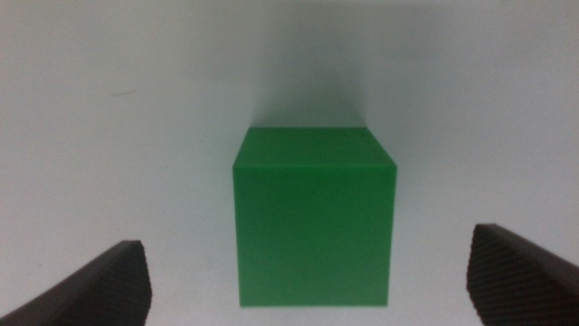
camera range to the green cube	13.2 cm.
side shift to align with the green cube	0.3 cm to the right.
